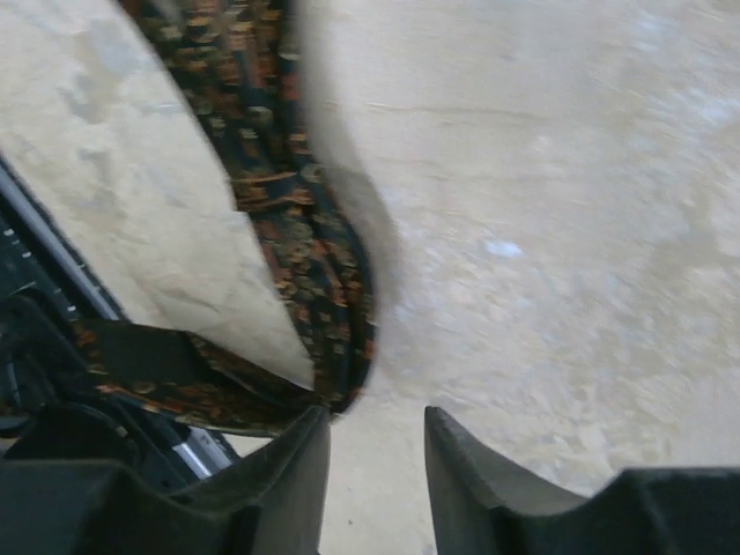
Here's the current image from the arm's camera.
How much distance separates the camera from the spot at 496,162?
about 0.213m

How much distance separates the camera from the spot at 657,505?
about 0.030m

How much distance separates the camera from the spot at 400,100?
about 0.208m

How much distance separates the camera from the spot at 177,485?
about 0.337m

